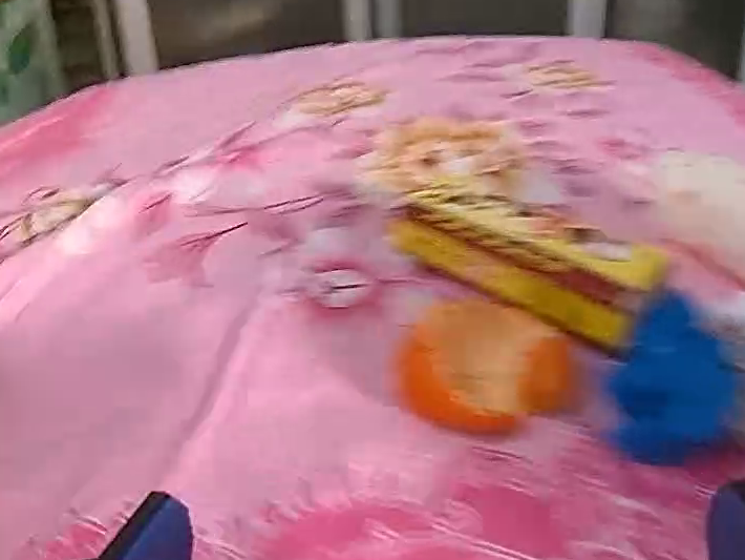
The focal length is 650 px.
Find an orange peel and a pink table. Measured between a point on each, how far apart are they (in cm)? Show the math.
Orange peel: pixel (486, 366), depth ≈ 23.4 cm
Pink table: pixel (28, 335), depth ≈ 26.5 cm
Gap in the image plane ≈ 21.6 cm
Depth gap = 26.5 − 23.4 = 3.1 cm
Total distance = √(gap in the image plane² + depth gap²) = √(21.6² + 3.1²) = 21.8 cm
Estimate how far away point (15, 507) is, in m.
0.191
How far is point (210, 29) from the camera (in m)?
1.043
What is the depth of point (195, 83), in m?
0.540
